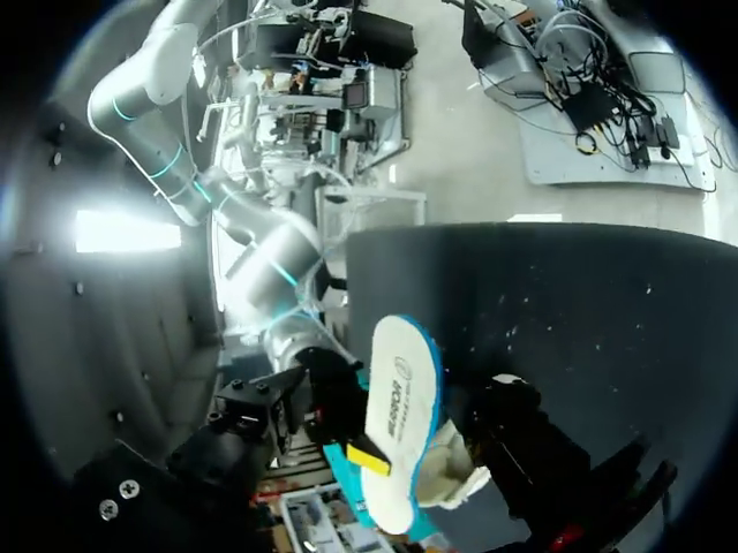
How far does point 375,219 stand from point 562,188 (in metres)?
1.667

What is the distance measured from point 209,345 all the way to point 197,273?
165.6cm

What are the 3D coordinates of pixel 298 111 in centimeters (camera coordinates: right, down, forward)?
(-63.4, -140.3, 155.0)

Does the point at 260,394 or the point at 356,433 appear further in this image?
the point at 356,433

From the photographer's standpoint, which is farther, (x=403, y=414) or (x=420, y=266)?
(x=420, y=266)

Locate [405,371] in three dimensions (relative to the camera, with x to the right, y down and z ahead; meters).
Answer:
(0.017, 0.050, 0.131)

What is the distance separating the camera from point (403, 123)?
149.8 centimetres

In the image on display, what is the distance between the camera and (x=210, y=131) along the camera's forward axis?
10.370 feet

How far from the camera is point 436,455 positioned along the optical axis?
0.246 meters

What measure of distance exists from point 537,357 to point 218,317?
18.591 ft

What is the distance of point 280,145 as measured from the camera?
3.101 metres

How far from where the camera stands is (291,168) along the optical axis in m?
4.118

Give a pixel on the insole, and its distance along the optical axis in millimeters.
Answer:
[398,403], 139 millimeters

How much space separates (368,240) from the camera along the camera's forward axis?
55.2cm

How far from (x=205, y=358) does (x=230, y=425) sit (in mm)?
5655

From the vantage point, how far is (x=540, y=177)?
2.257 ft

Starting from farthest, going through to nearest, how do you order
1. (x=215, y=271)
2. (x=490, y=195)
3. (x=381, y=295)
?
1. (x=215, y=271)
2. (x=490, y=195)
3. (x=381, y=295)

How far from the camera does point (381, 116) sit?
1556 millimetres
